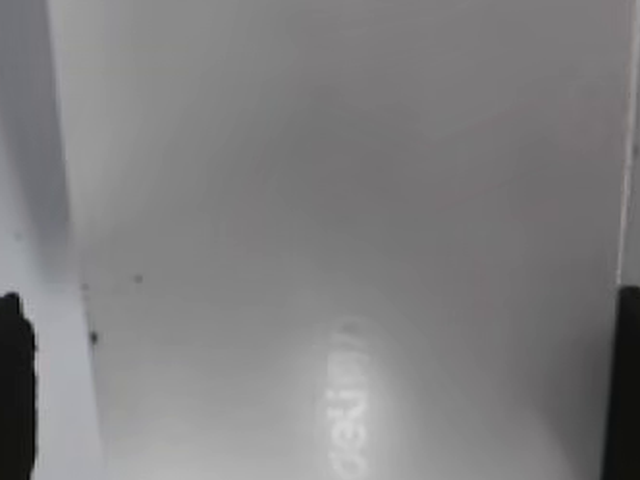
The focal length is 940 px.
Query: To aim straight at the point @ (342, 211), how far up or down in the gripper frame should the gripper travel (centimeters)?
Result: 2.3 up
Query: Please report the left/right offset of the point @ (342, 211) from the gripper. (in centimeters)
Result: 0.4 to the right
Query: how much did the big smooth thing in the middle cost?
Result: can't tell from the photo
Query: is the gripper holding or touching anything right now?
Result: not clear, no firm grip is visible
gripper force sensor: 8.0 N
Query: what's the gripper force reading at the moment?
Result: the gripper force sensor reads 8.0 N.
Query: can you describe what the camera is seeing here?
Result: it's a blurry close-up of a smooth grey surface that fills most of the view, with pale lettering running sideways near the bottom and a few dark specks on the left. a paler strip runs down the left side, and dark shapes that look like gripper jaws show at the lower left and right edges.
